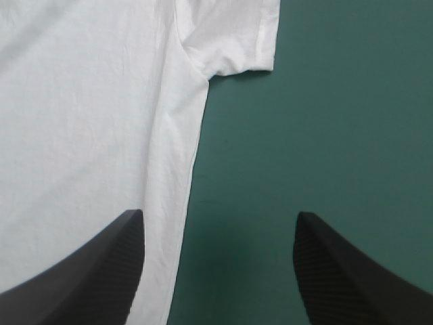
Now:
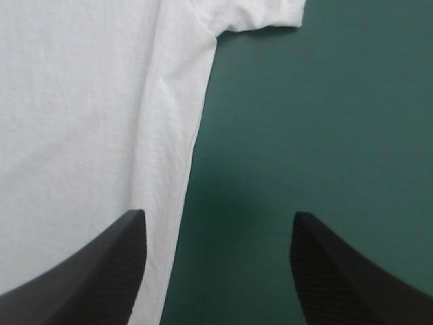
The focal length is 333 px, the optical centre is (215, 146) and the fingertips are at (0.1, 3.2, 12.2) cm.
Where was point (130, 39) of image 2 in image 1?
[142, 84]
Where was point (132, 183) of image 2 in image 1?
[145, 196]
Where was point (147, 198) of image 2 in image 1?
[157, 208]
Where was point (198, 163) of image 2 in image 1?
[198, 179]
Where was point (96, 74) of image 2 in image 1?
[116, 112]
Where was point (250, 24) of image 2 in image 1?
[234, 69]
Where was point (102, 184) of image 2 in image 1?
[121, 199]
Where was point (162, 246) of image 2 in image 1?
[169, 246]
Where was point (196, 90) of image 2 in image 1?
[194, 120]
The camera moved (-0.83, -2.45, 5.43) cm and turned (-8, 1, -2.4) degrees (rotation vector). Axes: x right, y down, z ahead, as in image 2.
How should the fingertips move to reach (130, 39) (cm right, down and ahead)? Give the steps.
Match in image 1: (142, 84)
Lens distortion: small
With the camera's turn undone = (142, 84) rotated by (8, -1, 2.4) degrees = (137, 31)
Shift in y = 31 − 39 = -8 px, too small to triangulate
Depth by eye ≈ 23.4 cm
Right of the camera = (x − centre x) × depth ÷ focal length = (130 − 215) × 23.4 ÷ 333 = -6.0 cm
Down from the camera = (y − centre y) × depth ÷ focal length = (39 − 146) × 23.4 ÷ 333 = -7.5 cm
Offset = (right, down, depth) − fingertips = (-6.0, -7.5, 23.4) − (0.1, 3.2, 12.2) = (-6.1, -10.7, 11.2) cm
Between the fingers? no
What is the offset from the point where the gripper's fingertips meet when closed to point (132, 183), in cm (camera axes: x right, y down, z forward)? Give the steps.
Match in image 1: (145, 196)
Lens distortion: small
With the camera's turn undone = (145, 196) rotated by (8, -1, 2.4) degrees = (139, 146)
Shift in y = 146 − 183 = -37 px
Pixels from centre = 146 − 146 = 0 px
Depth = (focal length × move down − pixels from centre × move ahead) ÷ shift = (333 × (-2.45) − 0 × 5.43) ÷ (-37) = (-815.85 − 0) ÷ (-37) = -815.85 ÷ (-37) = 22.1 cm
Right of the camera = (x − centre x) × depth ÷ focal length = (132 − 215) × 22.1 ÷ 333 = -5.5 cm
Down from the camera = (y − centre y) × depth ÷ focal length = (183 − 146) × 22.1 ÷ 333 = 2.5 cm
Offset = (right, down, depth) − fingertips = (-5.5, 2.5, 22.1) − (0.1, 3.2, 12.2) = (-5.6, -0.7, 9.9) cm
Between the fingers? no
